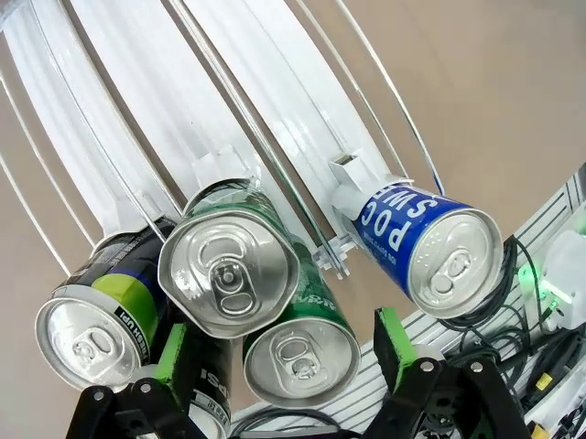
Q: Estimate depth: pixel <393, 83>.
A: 24.6 cm
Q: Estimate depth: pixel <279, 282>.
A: 12.2 cm
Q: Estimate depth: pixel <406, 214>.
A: 14.6 cm
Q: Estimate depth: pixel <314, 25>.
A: 22.6 cm
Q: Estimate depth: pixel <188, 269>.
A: 11.4 cm
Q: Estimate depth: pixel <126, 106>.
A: 21.9 cm
